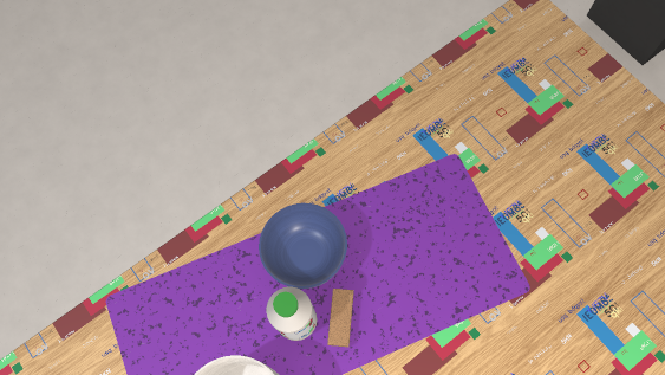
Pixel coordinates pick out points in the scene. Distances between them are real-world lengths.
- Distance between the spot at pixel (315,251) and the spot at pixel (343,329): 126 mm
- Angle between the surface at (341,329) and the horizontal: 0°
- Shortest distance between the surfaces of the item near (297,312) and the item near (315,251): 6 mm
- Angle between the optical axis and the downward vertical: 23°
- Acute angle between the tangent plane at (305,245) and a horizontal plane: 0°
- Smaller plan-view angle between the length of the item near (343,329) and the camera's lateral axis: 84°
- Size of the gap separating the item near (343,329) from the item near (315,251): 16 mm
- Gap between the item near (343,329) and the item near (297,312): 20 mm
